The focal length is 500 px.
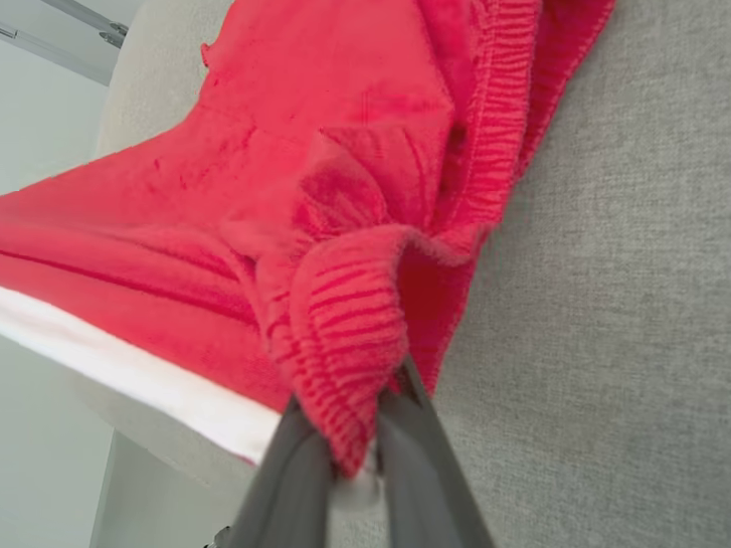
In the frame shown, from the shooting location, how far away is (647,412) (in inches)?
5.55

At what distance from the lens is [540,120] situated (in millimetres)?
169

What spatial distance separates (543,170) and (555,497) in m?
0.11

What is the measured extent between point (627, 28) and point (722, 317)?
9.5 cm

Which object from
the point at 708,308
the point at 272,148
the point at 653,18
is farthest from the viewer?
the point at 272,148

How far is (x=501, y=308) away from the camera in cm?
17.3

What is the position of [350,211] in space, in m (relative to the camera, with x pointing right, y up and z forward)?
(-0.006, 0.021, 0.172)

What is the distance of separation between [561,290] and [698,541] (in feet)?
0.25

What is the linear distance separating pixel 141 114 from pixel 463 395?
38.1 cm

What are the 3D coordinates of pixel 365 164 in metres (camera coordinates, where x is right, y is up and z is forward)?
(0.000, 0.039, 0.181)

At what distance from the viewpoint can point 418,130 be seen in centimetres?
18.5

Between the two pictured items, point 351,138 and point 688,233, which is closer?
point 688,233

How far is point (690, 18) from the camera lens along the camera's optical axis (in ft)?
0.49

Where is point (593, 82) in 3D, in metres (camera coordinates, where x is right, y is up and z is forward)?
(0.074, 0.062, 0.165)

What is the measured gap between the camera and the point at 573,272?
159 mm

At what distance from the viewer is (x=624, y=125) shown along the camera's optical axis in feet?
0.51

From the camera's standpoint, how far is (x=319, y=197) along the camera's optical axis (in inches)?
6.84

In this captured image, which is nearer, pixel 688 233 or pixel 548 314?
pixel 688 233

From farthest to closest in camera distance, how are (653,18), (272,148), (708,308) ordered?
1. (272,148)
2. (653,18)
3. (708,308)

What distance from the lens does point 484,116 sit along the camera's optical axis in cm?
17.0

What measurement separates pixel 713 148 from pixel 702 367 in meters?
0.06

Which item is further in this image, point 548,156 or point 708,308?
point 548,156

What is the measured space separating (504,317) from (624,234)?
1.76 inches
